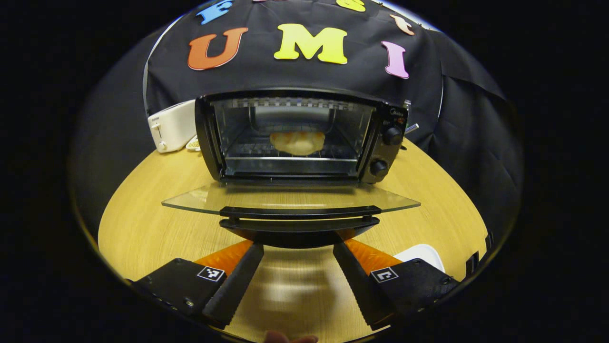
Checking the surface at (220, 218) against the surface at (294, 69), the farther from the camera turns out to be the surface at (294, 69).
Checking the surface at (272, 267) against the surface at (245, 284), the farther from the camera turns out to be the surface at (272, 267).
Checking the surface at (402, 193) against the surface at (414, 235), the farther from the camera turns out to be the surface at (402, 193).
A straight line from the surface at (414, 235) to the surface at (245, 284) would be 11 inches long.
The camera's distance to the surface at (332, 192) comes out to 12 inches.
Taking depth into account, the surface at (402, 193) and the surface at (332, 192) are 7 inches apart.
